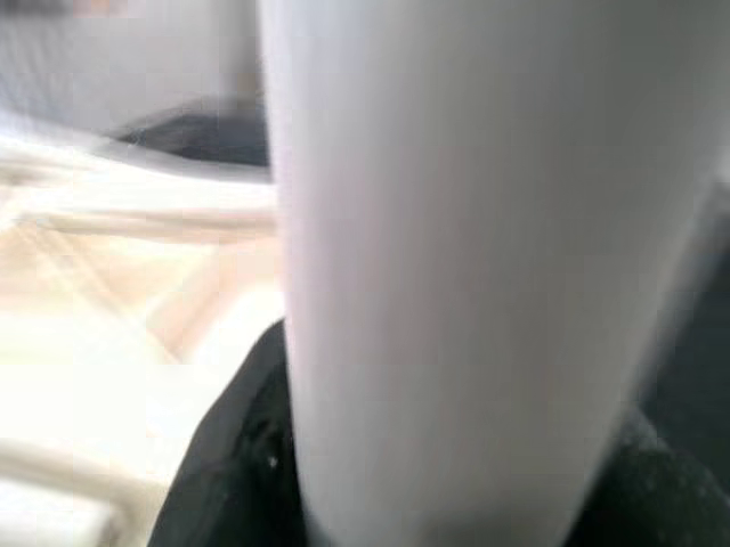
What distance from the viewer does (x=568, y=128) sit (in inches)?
1.63

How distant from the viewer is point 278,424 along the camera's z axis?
61mm

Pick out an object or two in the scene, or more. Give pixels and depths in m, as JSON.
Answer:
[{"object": "leg", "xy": [479, 275], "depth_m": 0.047}]

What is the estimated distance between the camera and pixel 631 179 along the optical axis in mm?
45

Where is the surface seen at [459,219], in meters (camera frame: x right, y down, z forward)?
(0.009, -0.005, 0.045)

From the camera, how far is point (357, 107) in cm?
4.4

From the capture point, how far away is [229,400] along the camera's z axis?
0.217 feet

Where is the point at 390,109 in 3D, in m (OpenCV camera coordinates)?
(0.002, -0.015, 0.043)

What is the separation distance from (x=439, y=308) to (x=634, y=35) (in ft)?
0.098

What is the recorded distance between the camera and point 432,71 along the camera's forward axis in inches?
1.61

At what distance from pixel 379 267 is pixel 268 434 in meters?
0.028

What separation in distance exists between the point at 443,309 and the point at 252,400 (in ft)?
0.106

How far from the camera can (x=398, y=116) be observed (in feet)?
0.141

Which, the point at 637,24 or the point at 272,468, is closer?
the point at 637,24

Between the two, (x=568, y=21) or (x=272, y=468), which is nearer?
(x=568, y=21)

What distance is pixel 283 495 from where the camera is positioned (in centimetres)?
6.0
